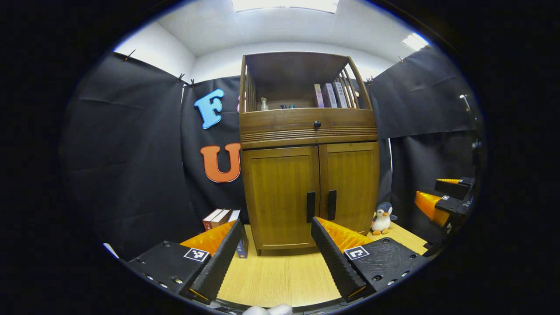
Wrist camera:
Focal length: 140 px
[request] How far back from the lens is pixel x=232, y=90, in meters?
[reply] Estimated at 0.930 meters.
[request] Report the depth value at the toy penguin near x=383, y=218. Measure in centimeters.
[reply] The depth is 55.9 centimeters.
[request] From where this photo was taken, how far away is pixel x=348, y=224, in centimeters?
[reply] About 48.6 centimeters.
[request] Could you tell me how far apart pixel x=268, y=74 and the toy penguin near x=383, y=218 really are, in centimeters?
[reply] It comes to 115.5 centimeters.
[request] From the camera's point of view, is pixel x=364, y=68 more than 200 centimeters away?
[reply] No
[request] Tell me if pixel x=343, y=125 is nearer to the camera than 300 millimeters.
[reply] No
